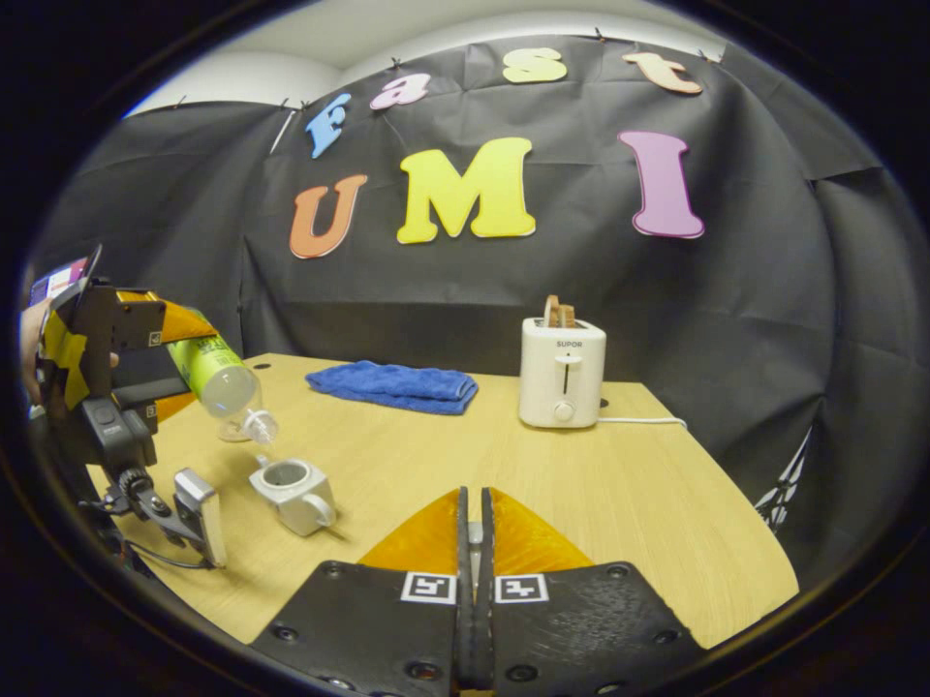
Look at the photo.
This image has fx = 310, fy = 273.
Towing the white toaster and the white teapot away from the lens together, is the white teapot the trailing one?
Answer:
Yes
Would the lens need a longer focus distance for the white toaster than for the white teapot?
Answer:
Yes
Scanning this photo from top to bottom, which of the white teapot or the white toaster do you reach last?
Answer:
The white teapot
In standard pixel coordinates, does the white toaster have a smaller x-coordinate than the white teapot?
Answer:
No
To shift a zoomed-in viewing window from the white teapot over to the white toaster, would the window move left or right?
Answer:
Right
